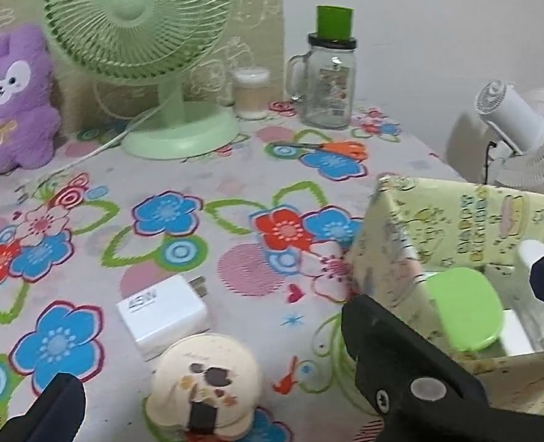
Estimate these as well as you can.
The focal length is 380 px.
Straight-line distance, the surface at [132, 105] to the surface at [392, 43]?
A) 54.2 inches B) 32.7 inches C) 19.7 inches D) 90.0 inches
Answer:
C)
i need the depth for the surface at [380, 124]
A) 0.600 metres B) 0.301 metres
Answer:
A)
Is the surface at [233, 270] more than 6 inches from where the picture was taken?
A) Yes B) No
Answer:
A)
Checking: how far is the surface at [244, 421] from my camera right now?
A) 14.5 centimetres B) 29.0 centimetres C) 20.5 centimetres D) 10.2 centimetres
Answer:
C)
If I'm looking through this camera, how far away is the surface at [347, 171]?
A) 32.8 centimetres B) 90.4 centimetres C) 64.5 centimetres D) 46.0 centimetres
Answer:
D)
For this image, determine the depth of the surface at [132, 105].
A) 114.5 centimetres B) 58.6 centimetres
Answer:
B)
